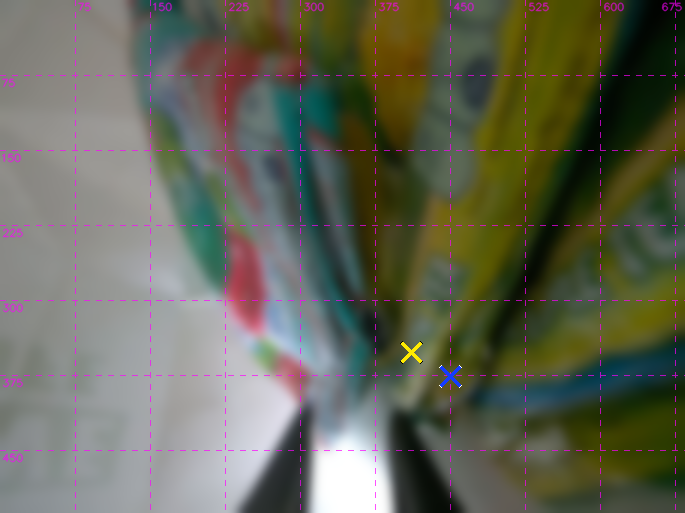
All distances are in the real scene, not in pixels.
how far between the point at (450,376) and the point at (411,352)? 1.2 cm
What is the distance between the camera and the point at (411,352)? 7.4 cm
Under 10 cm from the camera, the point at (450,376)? Yes
